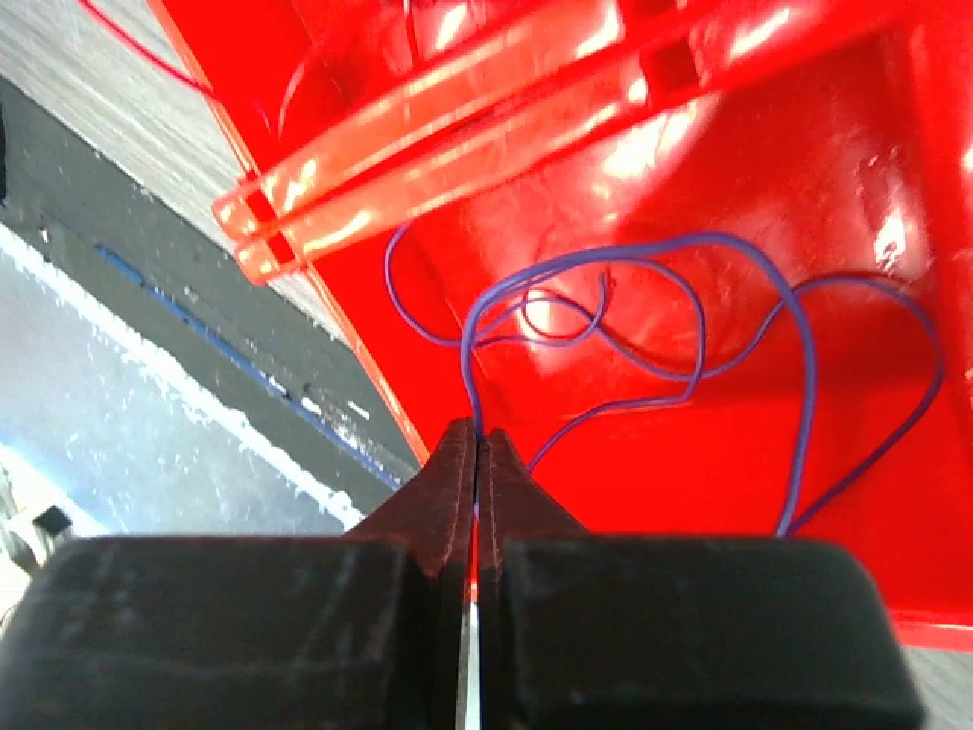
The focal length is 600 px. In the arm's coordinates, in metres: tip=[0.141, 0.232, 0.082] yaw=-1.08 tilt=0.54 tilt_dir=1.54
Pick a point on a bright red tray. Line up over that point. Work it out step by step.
Bright red tray: at (809, 136)
Spot straight below the gripper: (573, 317)
Offset right in the image ≈ 0.054 m
Offset up in the image ≈ 0.064 m
Image right, in the arm's axes = (cos(yaw), sin(yaw)) = (cos(-1.08), sin(-1.08)) = (0.471, -0.882)
Image up, in the arm's axes = (-sin(yaw), cos(yaw)) = (0.882, 0.471)
Move = offset right · image right + offset up · image up = 0.054 · (0.471, -0.882) + 0.064 · (0.882, 0.471) = (0.082, -0.017) m
Target = tip + move = (0.141, 0.232) + (0.082, -0.017) = (0.223, 0.215) m
Distance to move = √(0.082² + (-0.017)²) = 0.084 m
Already lined up (within 0.02 m)? 0.084 ≥ 0.02, so no
